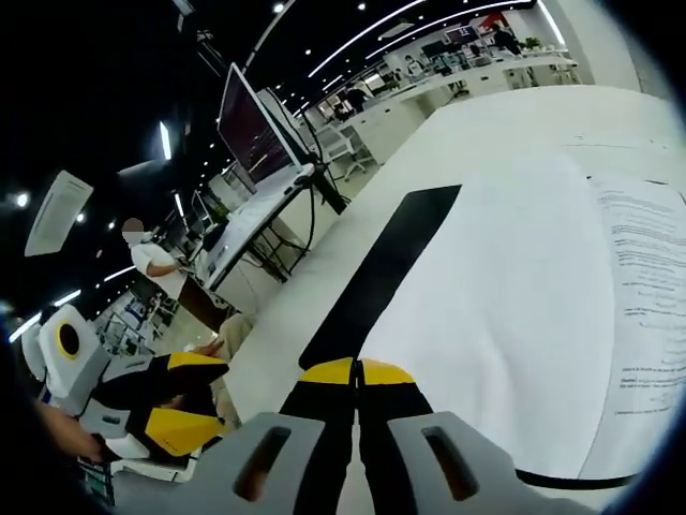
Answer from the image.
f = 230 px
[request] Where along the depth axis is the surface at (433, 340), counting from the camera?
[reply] roughly 17.1cm
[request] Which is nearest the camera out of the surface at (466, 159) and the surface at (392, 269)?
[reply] the surface at (392, 269)
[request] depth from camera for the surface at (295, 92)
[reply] roughly 416.2cm
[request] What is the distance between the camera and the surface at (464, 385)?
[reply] roughly 12.8cm
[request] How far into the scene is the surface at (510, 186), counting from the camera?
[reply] roughly 22.9cm
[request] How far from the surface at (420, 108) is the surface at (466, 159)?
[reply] roughly 258.3cm
